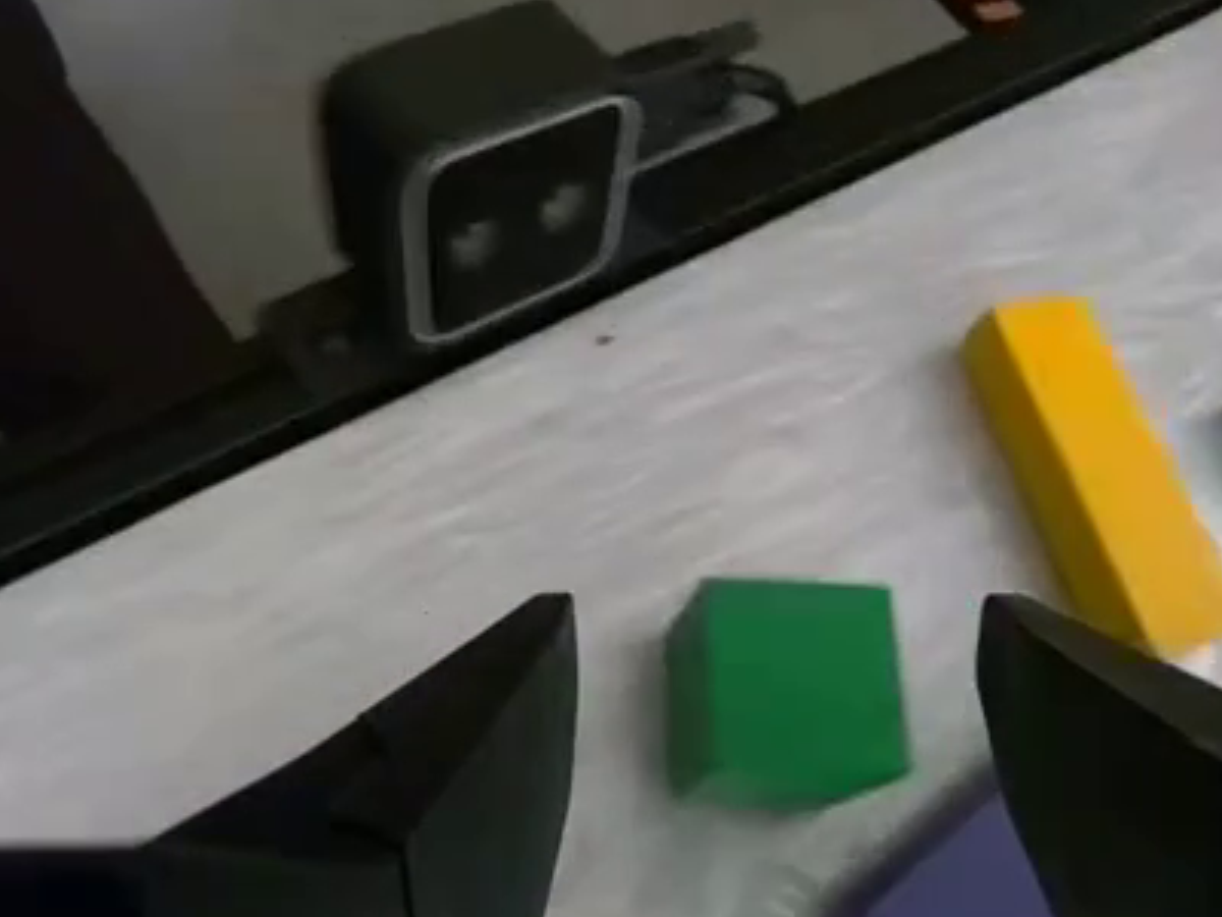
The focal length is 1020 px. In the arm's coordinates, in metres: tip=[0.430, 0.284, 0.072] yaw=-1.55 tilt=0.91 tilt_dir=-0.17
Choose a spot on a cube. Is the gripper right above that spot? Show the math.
Cube: at (786, 689)
Where the gripper would land: (665, 778)
Offset right in the image ≈ 0.013 m
Offset up in the image ≈ 0.010 m
Image right, in the arm's axes = (cos(yaw), sin(yaw)) = (cos(-1.55), sin(-1.55)) = (0.021, -1.000)
Image up, in the arm's axes = (-sin(yaw), cos(yaw)) = (1.000, 0.021)
Move = offset right · image right + offset up · image up = 0.013 · (0.021, -1.000) + 0.010 · (1.000, 0.021) = (0.010, -0.013) m
Goal = tip + move = (0.430, 0.284) + (0.010, -0.013) = (0.440, 0.271) m
Distance to move = √(0.010² + (-0.013)²) = 0.016 m
Lined up (within 0.02 m)? 0.016 < 0.02, so yes
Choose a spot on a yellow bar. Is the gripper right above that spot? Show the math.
Yellow bar: at (1101, 481)
Where the gripper would land: (665, 778)
Offset right in the image ≈ 0.082 m
Offset up in the image ≈ 0.058 m
Image right, in the arm's axes = (cos(yaw), sin(yaw)) = (cos(-1.55), sin(-1.55)) = (0.021, -1.000)
Image up, in the arm's axes = (-sin(yaw), cos(yaw)) = (1.000, 0.021)
Move = offset right · image right + offset up · image up = 0.082 · (0.021, -1.000) + 0.058 · (1.000, 0.021) = (0.060, -0.081) m
Goal = tip + move = (0.430, 0.284) + (0.060, -0.081) = (0.490, 0.203) m
Distance to move = √(0.060² + (-0.081)²) = 0.101 m
Lined up (within 0.02 m)? 0.101 ≥ 0.02, so no
